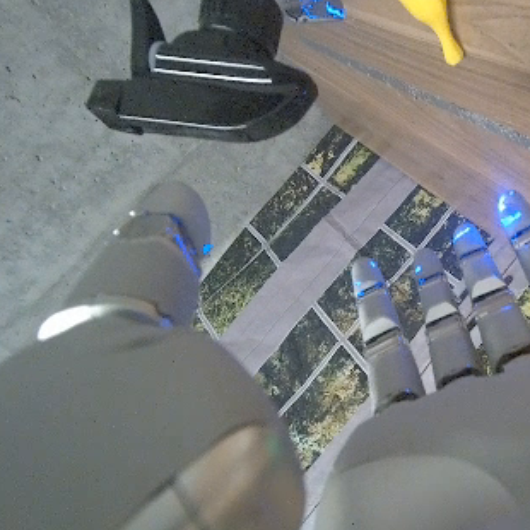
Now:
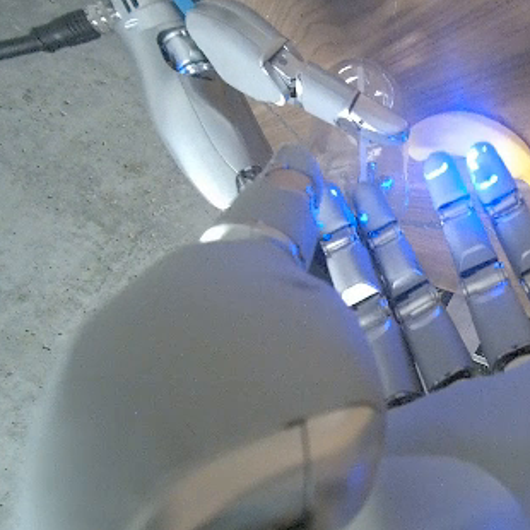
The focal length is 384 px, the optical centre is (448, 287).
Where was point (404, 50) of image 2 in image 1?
out of view
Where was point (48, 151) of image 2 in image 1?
out of view
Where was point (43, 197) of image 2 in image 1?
out of view
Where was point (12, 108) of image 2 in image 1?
out of view
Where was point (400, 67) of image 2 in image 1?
out of view
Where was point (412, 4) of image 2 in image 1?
out of view
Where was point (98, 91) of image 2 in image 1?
out of view
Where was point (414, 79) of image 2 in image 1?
out of view
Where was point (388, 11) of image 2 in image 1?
out of view
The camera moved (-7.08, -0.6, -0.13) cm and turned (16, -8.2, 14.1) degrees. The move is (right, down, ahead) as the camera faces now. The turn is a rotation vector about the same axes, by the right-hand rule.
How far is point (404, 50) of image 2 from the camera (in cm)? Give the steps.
Match in image 1: out of view, so can't triangulate
Depth by eye ≈ 33.3 cm
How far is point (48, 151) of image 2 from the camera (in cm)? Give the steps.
Match in image 1: out of view, so can't triangulate
Depth by eye ≈ 61.0 cm
